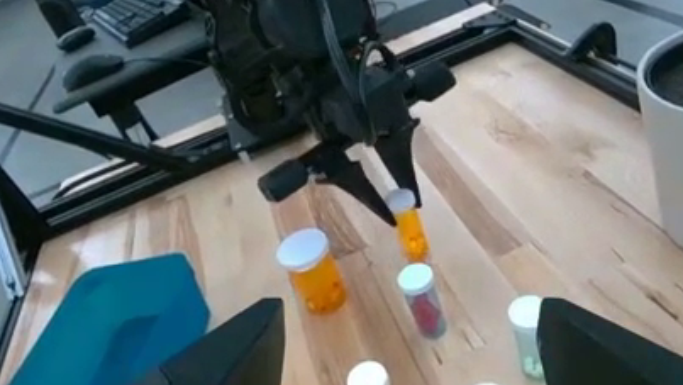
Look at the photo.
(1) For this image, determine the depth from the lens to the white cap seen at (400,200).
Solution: 47.8 centimeters.
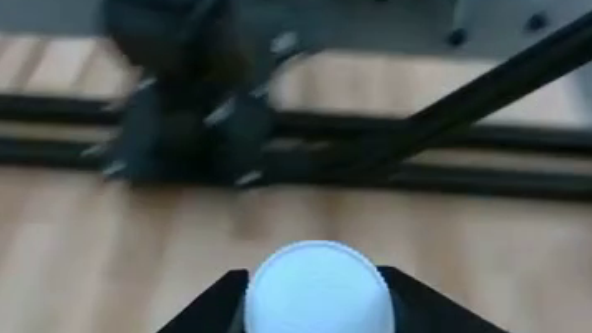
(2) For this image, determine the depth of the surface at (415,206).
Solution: 43.2 centimeters.
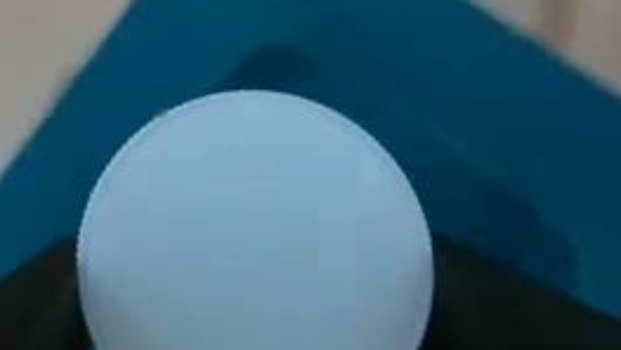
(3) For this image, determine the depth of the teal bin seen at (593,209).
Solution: 19.7 centimeters.
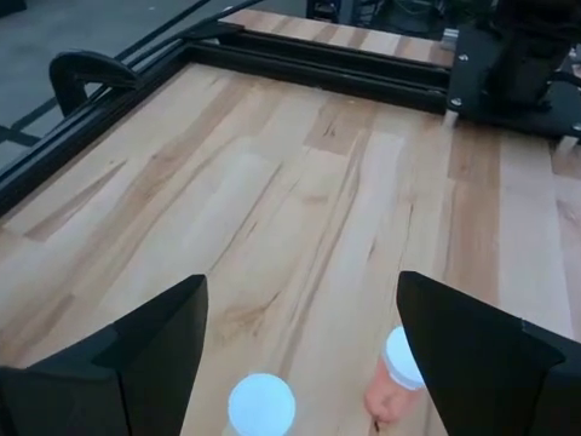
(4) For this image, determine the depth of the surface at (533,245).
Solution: 30.2 centimeters.
